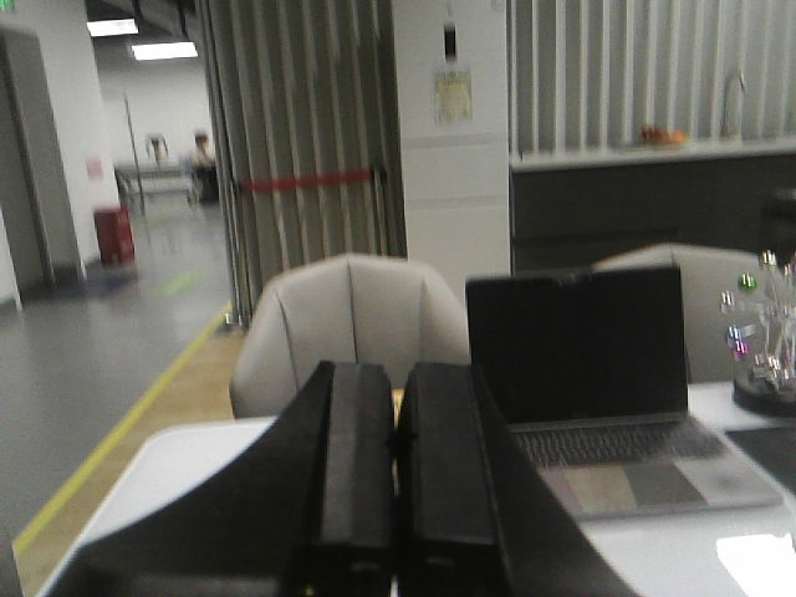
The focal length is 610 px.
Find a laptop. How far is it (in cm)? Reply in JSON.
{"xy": [578, 348], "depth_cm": 84.6}
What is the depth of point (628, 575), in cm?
57.3
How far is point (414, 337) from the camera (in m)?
1.185
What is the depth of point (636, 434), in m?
0.803
